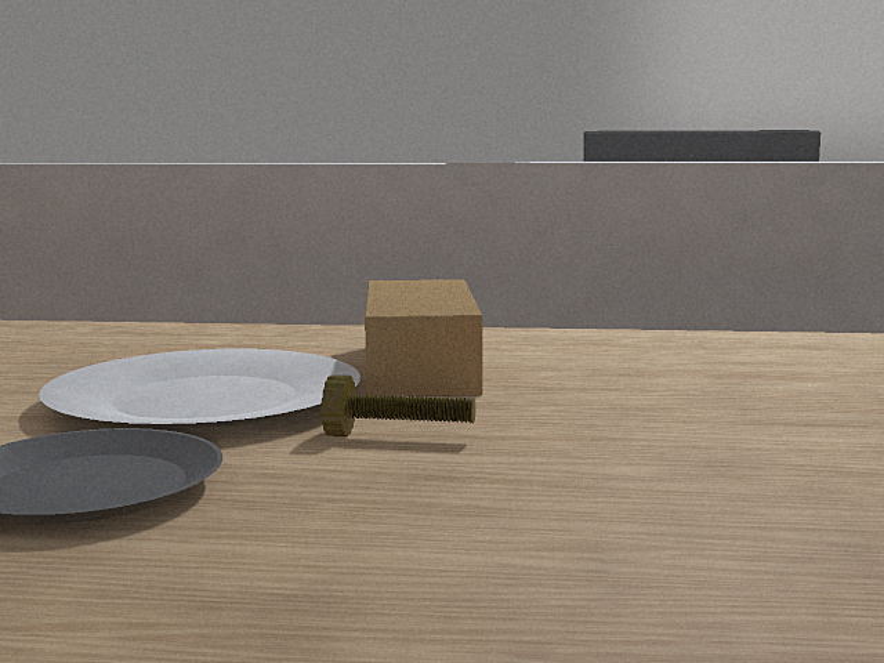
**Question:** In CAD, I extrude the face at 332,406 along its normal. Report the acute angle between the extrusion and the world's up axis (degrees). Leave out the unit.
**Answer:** 77

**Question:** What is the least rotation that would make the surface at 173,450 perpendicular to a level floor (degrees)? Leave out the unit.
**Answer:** 61

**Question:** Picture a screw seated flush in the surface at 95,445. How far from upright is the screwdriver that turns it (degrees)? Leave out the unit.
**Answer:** 29

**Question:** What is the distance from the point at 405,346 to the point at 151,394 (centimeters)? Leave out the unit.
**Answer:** 18.5

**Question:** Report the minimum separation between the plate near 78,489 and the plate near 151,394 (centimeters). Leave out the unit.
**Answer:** 0.5

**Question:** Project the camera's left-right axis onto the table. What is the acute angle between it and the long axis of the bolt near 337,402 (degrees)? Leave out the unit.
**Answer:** 10

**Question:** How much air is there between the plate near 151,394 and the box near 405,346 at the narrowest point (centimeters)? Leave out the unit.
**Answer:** 0.4

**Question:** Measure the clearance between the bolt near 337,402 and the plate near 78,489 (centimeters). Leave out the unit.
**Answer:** 7.2

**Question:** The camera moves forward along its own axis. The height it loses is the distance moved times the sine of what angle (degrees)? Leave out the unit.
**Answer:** 11

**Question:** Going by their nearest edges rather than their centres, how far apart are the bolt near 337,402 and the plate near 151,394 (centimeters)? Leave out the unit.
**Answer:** 0.9

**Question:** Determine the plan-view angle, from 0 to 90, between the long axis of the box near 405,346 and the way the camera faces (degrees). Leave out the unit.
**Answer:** 3

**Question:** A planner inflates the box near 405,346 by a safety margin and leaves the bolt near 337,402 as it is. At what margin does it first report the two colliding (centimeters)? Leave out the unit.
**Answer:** 7.4

